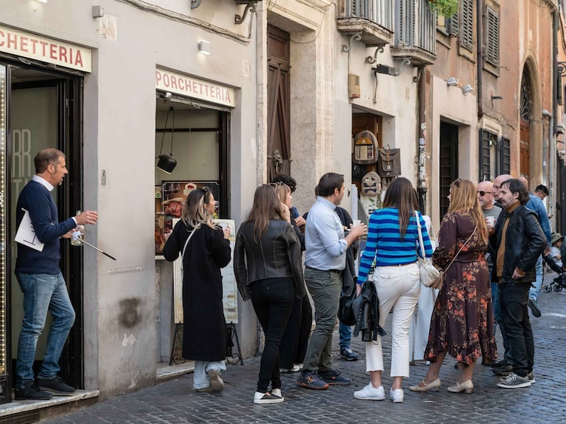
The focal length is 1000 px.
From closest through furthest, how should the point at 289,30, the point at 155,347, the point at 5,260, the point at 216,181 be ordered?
the point at 5,260 → the point at 155,347 → the point at 216,181 → the point at 289,30

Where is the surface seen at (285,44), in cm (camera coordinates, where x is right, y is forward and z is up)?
(3, 1281, 214)

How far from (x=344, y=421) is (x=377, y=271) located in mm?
1369

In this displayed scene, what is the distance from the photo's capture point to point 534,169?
27631 millimetres

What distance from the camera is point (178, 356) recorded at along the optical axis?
9897mm

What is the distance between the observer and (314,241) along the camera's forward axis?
8.68 metres

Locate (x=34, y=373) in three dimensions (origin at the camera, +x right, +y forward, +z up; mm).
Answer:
(-2054, 8277, -1338)

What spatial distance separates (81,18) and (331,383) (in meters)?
3.79

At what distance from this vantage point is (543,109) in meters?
28.5

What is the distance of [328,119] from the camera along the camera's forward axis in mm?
13038

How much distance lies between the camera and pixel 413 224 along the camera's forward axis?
8.10 metres

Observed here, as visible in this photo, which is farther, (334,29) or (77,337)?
(334,29)

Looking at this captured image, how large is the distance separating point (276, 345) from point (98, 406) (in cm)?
150

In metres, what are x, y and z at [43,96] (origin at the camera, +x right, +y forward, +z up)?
(-1.97, 8.21, 0.95)

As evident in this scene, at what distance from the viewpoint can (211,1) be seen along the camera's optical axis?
9931mm

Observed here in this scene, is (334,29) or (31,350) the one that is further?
(334,29)

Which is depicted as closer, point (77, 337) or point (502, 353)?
point (77, 337)

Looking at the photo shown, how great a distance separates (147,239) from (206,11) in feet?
8.16

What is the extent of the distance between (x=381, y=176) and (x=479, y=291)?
694cm

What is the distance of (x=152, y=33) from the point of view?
8.94 metres

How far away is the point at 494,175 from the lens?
73.9ft

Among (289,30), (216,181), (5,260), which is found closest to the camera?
(5,260)

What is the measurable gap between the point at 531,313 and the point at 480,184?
17.2ft
